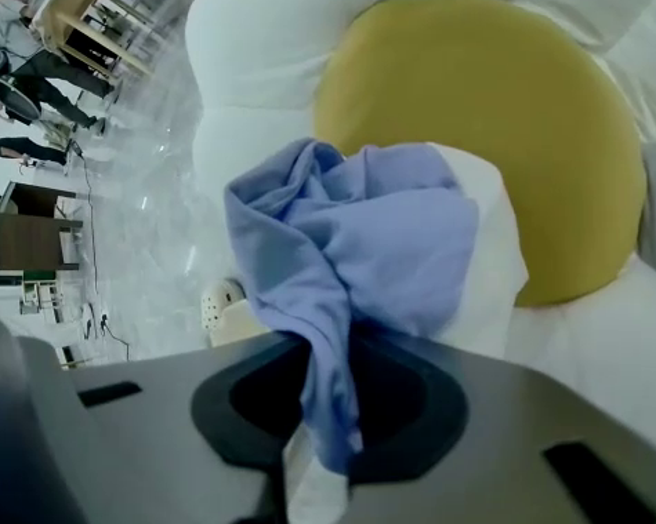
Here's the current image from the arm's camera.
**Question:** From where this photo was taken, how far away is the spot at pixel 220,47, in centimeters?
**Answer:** 12.7 centimeters.

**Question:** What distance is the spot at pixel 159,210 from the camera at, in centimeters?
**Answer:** 52.2 centimeters.

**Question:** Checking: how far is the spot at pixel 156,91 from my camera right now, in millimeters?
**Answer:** 511 millimeters.

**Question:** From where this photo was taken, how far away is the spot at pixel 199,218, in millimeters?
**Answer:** 467 millimeters.

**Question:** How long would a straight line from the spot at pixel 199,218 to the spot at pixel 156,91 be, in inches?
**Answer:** 25.8 inches.

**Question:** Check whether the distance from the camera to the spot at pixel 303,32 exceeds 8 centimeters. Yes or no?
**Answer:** Yes.

